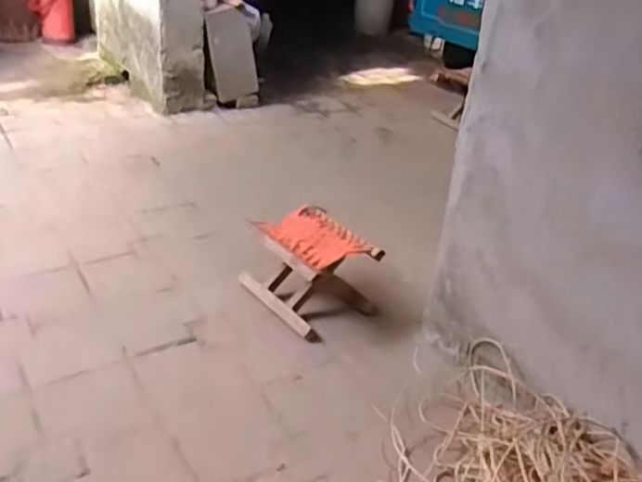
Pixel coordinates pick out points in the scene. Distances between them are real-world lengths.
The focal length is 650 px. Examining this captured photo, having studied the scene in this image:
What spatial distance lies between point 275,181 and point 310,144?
0.363m

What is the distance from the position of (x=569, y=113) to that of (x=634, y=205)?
0.188 meters

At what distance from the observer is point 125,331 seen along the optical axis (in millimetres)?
1490

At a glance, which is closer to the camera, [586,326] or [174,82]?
[586,326]

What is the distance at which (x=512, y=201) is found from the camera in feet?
4.082

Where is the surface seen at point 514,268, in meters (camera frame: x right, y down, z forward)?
(0.384, 0.054, 1.290)

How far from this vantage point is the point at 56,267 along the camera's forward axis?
1.677 meters

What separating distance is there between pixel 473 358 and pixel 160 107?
76.13 inches

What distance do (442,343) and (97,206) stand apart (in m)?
1.127

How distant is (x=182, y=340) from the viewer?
1.494 m

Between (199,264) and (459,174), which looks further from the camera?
(199,264)

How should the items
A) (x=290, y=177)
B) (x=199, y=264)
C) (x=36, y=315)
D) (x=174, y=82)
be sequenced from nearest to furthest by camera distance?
(x=36, y=315)
(x=199, y=264)
(x=290, y=177)
(x=174, y=82)

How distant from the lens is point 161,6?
8.408 feet

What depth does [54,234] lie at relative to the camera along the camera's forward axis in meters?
1.801

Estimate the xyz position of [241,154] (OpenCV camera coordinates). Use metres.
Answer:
(-0.292, -0.319, 2.393)

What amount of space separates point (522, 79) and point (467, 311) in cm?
51.5

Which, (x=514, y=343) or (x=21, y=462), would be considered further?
(x=514, y=343)

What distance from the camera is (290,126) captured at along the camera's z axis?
2603mm

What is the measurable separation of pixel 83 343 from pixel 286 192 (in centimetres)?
90.1

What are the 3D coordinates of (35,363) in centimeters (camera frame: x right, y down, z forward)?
(-60.4, 26.0, 137.5)

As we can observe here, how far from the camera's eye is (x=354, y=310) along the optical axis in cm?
162.1

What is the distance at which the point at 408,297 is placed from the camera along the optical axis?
1.735 m

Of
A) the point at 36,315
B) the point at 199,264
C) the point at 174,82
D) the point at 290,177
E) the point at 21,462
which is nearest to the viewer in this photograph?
the point at 21,462
